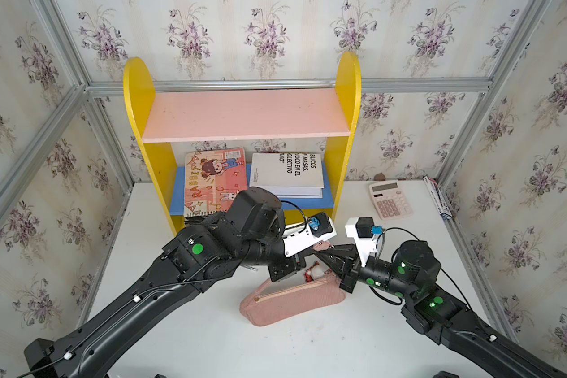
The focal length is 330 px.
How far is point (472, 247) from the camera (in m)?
1.11
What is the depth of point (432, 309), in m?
0.56
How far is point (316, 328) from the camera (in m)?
0.88
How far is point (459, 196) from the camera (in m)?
1.19
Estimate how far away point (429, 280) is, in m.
0.55
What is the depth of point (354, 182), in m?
1.26
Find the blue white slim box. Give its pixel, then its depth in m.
(437, 193), 1.200 m
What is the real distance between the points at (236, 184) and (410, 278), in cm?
60.5
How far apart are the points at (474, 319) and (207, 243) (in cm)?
44.8
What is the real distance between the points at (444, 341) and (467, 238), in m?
0.71
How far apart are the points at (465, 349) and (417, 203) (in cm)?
71.8
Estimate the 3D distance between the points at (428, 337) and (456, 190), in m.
0.81
